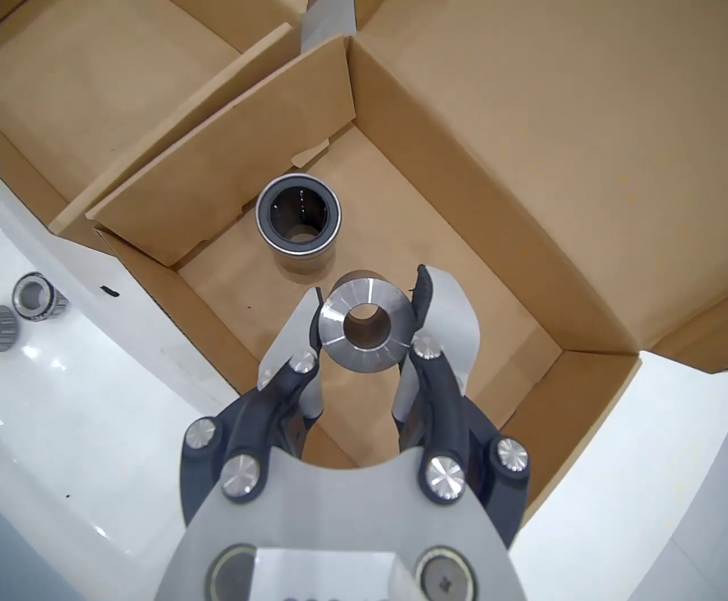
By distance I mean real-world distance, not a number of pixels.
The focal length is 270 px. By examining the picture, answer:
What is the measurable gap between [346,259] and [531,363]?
0.188m

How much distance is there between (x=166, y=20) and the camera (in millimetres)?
231

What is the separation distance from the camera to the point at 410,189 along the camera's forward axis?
0.773 ft

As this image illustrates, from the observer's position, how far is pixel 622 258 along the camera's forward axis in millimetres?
160

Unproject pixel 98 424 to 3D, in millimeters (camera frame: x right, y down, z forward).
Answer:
(-200, 106, 200)

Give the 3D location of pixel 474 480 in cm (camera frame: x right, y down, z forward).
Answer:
(3.1, 4.9, 6.6)

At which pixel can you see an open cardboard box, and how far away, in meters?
(500,142), 0.165 meters

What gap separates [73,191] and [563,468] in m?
0.418

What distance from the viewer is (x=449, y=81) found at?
0.164m

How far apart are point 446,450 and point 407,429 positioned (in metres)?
0.026

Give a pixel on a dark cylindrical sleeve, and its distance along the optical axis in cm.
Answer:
(298, 218), 20.2 cm

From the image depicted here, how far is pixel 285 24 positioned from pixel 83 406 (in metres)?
0.321

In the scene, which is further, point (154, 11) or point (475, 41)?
point (154, 11)

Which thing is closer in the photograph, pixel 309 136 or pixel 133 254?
pixel 133 254

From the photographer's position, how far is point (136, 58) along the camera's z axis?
0.225 m

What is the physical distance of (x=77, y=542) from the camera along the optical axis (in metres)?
0.187

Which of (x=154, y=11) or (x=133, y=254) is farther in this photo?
(x=154, y=11)

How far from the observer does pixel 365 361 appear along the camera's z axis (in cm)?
10.9

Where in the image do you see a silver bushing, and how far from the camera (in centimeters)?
[365, 326], 12.1 centimeters

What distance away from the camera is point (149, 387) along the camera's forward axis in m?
0.207
